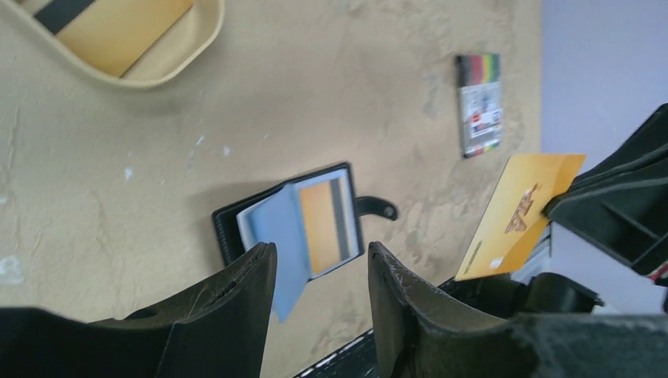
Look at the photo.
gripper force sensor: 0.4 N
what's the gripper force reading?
0.4 N

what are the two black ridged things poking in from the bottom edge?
gripper fingers

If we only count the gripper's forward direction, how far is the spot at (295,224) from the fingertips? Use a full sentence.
To be level with the spot at (295,224), the gripper must still advance 10.3 centimeters.

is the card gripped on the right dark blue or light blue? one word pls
Orange

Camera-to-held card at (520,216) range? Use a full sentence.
The range from the camera to the held card at (520,216) is 18.8 centimeters.

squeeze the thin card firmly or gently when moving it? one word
Gently

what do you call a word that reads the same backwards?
a palindrome

